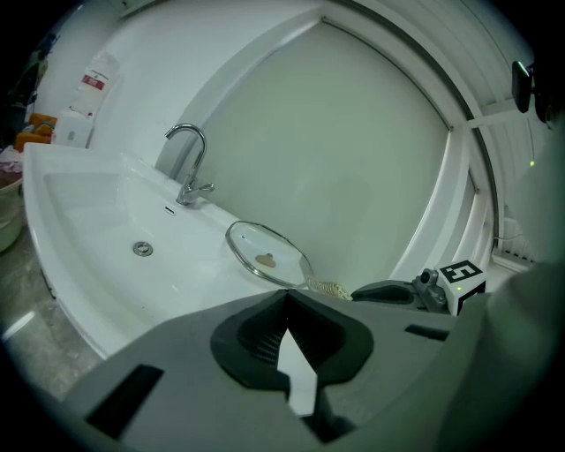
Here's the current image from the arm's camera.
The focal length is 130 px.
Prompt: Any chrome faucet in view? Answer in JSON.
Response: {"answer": true}

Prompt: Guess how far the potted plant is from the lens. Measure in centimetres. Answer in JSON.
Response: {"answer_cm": null}

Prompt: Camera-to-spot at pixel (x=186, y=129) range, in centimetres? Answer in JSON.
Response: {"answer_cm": 31.9}

